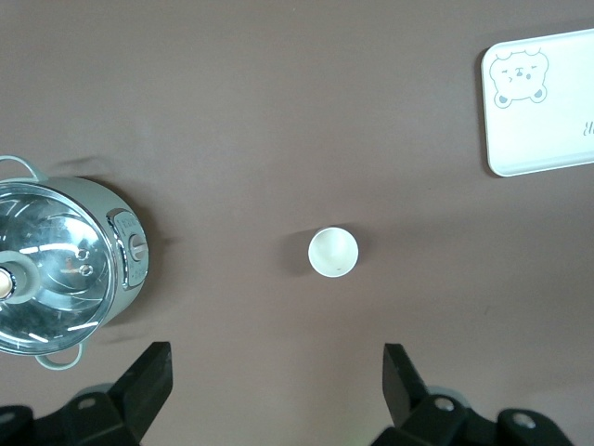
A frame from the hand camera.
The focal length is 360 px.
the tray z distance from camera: 61.2 cm
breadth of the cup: 7.8 cm
